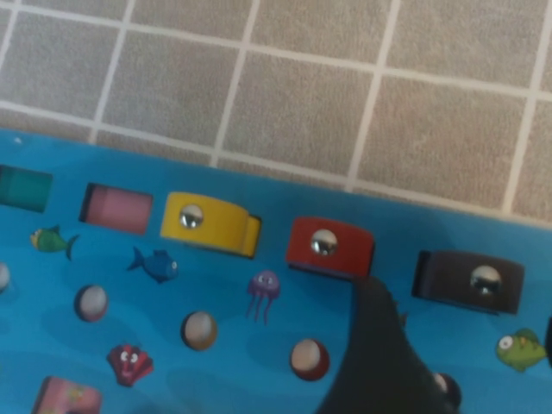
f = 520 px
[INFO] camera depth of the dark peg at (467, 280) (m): 0.136
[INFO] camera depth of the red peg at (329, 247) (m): 0.136
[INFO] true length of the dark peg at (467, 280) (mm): 30
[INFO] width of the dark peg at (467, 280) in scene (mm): 14
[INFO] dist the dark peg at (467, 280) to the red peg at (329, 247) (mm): 37
